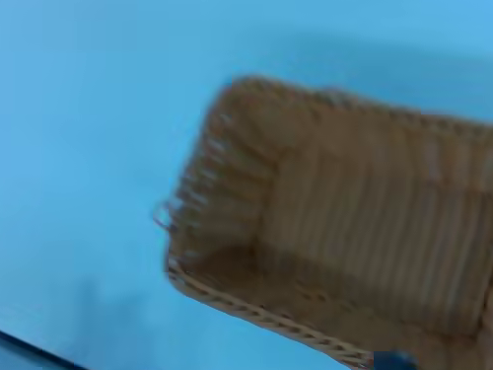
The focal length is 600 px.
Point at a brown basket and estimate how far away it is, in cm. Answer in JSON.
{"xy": [375, 246], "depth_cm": 58.6}
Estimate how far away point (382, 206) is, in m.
0.588
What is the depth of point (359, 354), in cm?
44.4
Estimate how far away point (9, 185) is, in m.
0.793
